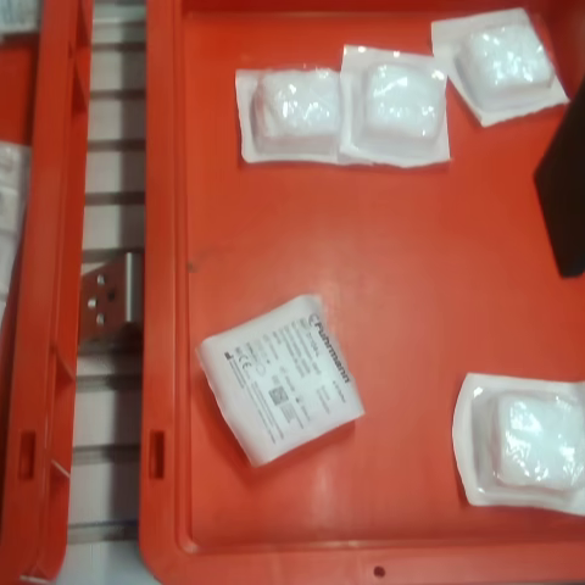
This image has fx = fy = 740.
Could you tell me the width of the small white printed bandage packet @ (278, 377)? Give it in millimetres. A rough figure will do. 71
